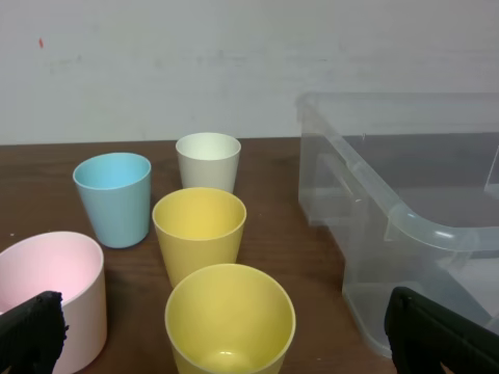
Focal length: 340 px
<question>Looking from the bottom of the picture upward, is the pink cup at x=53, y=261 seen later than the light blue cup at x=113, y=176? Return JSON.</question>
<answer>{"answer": "no"}</answer>
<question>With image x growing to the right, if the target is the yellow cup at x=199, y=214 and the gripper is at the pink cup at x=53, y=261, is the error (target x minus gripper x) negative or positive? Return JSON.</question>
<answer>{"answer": "positive"}</answer>
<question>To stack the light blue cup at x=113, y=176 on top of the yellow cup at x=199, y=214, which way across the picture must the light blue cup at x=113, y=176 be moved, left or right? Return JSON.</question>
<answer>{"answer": "right"}</answer>
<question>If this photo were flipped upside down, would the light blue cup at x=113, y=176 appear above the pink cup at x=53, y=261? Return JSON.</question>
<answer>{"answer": "no"}</answer>
